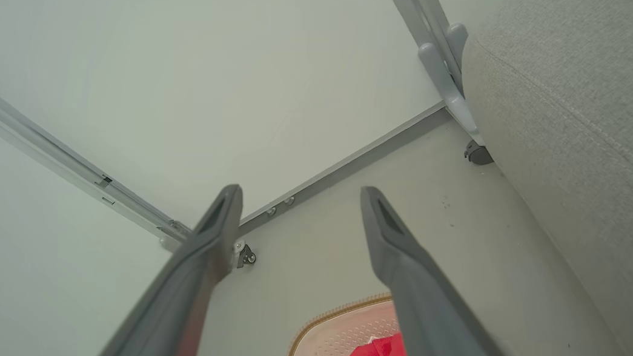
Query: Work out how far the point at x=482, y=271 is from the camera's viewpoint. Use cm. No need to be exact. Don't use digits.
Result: Fifty-four centimetres.
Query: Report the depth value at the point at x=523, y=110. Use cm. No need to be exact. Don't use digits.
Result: Thirty-two centimetres.
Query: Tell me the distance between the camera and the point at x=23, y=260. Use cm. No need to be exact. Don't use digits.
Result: Sixty centimetres.
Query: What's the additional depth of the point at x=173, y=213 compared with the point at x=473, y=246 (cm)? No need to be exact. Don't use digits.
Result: Forty-four centimetres.
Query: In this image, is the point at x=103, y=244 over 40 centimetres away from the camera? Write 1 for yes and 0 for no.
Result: 1
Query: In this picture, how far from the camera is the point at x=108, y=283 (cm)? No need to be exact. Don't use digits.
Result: Seventy-four centimetres.
